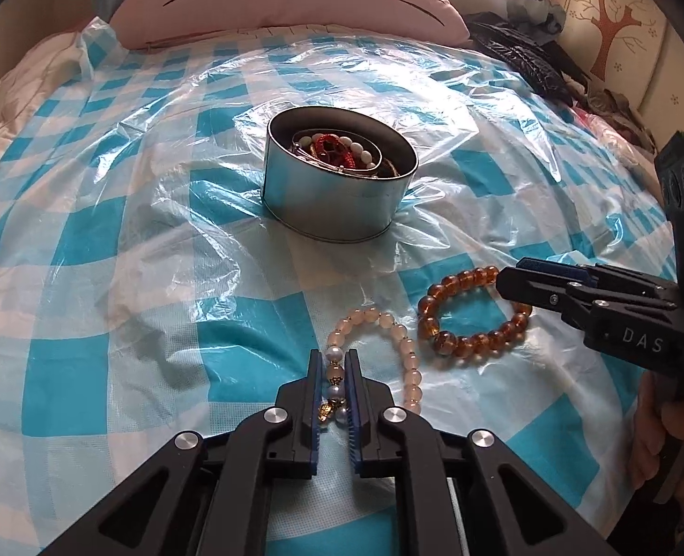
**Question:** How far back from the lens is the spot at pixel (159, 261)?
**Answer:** about 13.3 centimeters

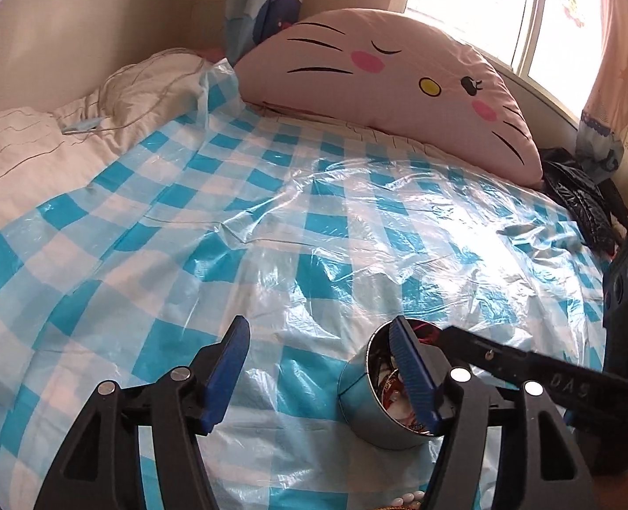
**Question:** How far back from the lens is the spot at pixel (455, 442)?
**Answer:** about 4.7 centimeters

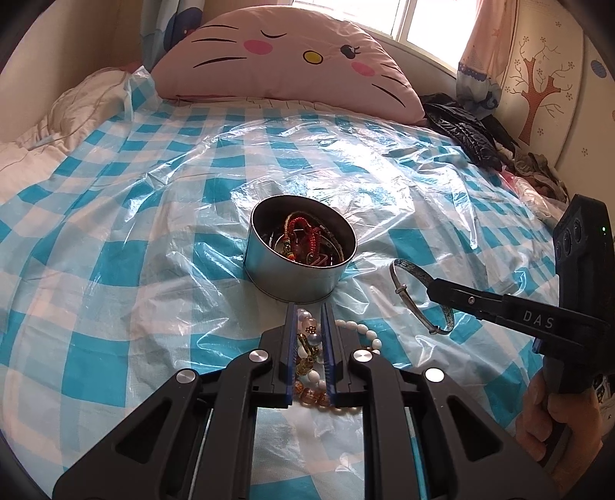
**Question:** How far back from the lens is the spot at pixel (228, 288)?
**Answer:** about 19.0 centimeters

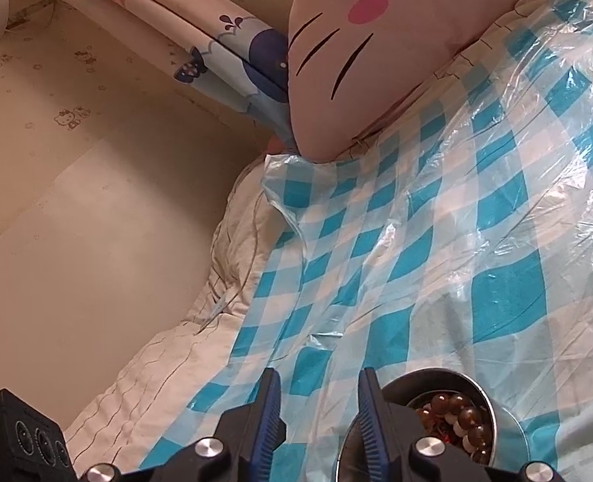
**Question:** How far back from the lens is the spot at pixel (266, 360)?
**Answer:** about 46.0 centimeters

